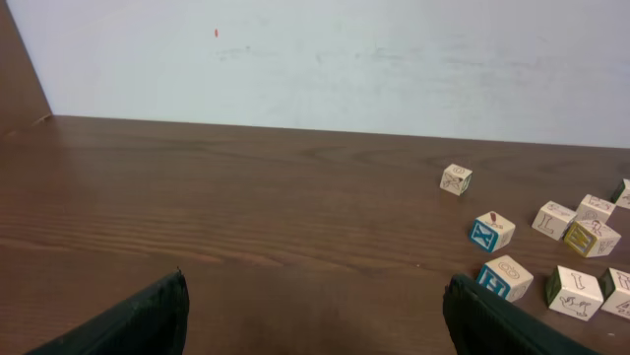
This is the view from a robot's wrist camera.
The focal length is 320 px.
to get centred horizontally in the frame, the white block at 554,218 needs to go left.
Best lateral move for the gripper to line up with the blue-framed block at 484,236: right.
